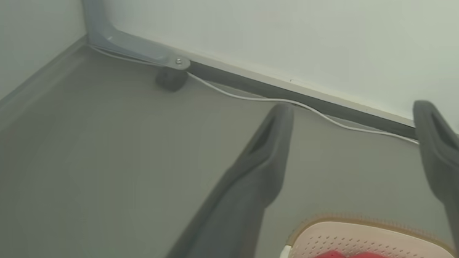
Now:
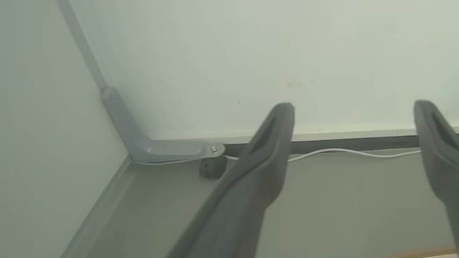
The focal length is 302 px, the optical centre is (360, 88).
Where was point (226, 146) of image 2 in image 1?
[192, 63]
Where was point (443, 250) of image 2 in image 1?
[379, 223]
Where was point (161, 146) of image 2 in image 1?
[123, 38]
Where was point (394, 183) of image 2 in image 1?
[344, 153]
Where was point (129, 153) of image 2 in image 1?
[86, 33]
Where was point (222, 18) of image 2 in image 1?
out of view
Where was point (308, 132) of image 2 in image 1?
[278, 78]
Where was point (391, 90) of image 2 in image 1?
[373, 67]
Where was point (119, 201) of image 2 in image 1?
[60, 79]
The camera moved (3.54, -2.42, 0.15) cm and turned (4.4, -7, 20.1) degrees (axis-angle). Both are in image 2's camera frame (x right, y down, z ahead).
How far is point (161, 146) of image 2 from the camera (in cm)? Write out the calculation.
Match in image 1: (123, 38)
Lens distortion: too large to triangulate
Estimated depth ≈ 71.1 cm
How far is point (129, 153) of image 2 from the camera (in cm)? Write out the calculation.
Match in image 1: (86, 33)
Lens distortion: too large to triangulate
Estimated depth ≈ 69.2 cm
